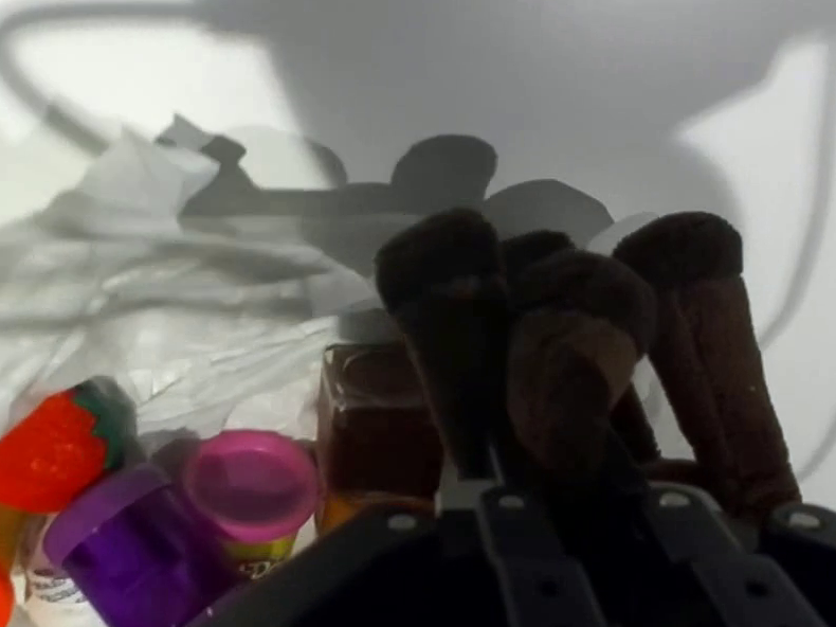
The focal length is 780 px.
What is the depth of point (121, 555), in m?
0.25
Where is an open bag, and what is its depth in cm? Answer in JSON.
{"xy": [121, 254], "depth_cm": 23.4}
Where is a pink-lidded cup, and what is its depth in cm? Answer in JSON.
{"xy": [250, 486], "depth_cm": 28.6}
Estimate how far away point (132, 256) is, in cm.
23.5
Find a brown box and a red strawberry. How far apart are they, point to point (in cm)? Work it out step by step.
Brown box: pixel (373, 422), depth ≈ 26.8 cm
Red strawberry: pixel (49, 452), depth ≈ 26.0 cm
Difference across the image ≈ 10.8 cm
Depth difference = 26.8 − 26.0 = 0.8 cm
Straight-line distance = √(difference across the image² + depth difference²) = √(10.8² + 0.8²) = 10.8 cm
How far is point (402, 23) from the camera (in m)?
0.24
